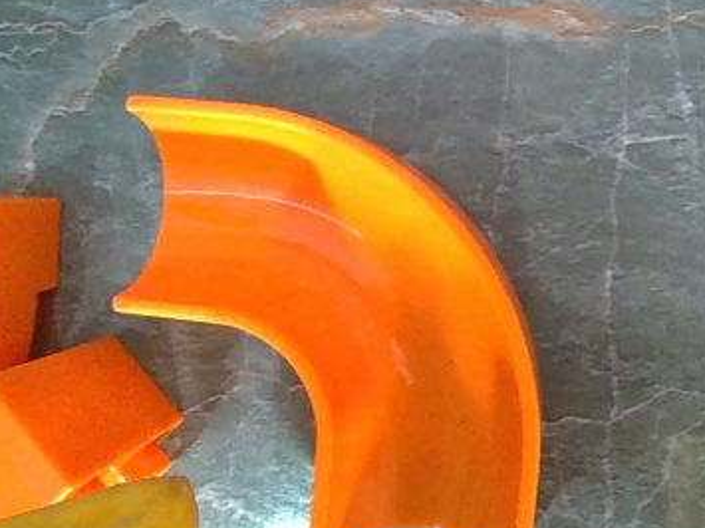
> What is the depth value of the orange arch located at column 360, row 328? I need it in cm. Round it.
12
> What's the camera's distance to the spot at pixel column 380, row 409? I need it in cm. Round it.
12
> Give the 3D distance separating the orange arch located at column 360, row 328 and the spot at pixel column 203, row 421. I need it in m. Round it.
0.04
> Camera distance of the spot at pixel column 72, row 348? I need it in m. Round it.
0.13
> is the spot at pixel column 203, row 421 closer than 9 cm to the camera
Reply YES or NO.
NO.
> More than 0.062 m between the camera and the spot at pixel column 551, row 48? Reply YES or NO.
YES.
